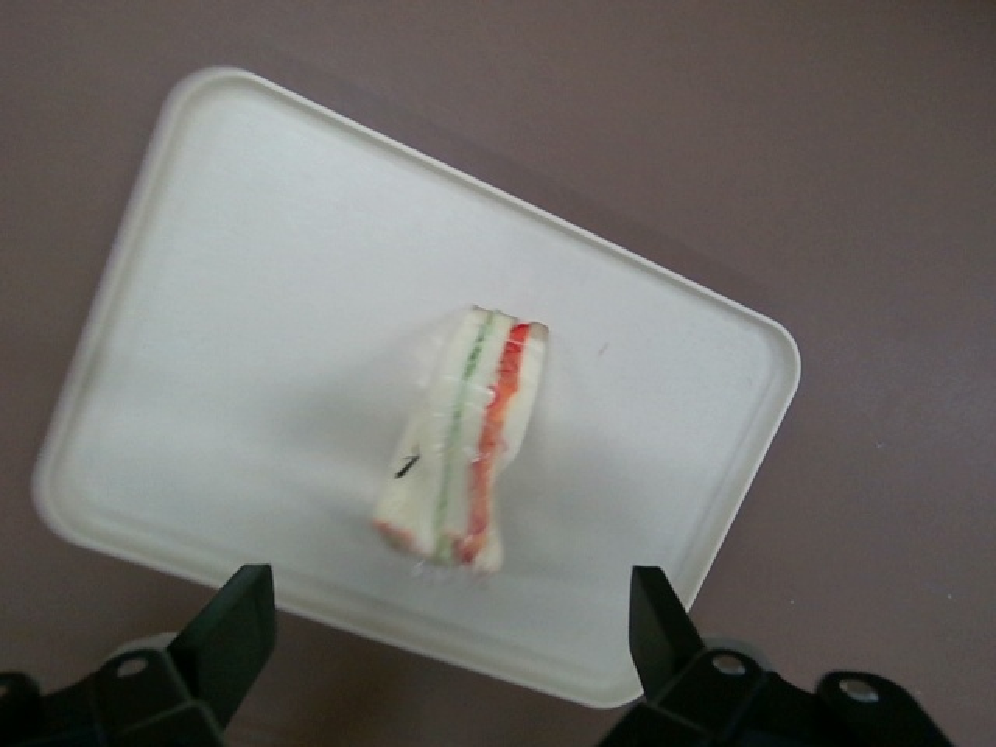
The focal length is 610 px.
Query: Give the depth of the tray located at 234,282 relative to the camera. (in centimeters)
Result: Close to 32.5 centimeters.
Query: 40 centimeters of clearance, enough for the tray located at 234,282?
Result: Yes
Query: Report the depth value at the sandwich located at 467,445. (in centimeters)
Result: It's about 35.1 centimeters away.
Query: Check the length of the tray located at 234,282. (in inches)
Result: 15.4 inches or so.
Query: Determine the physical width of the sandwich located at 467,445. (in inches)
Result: I'd put it at 2.6 inches.
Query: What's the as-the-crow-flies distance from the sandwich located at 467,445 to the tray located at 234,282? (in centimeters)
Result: Just about 15.7 centimeters.
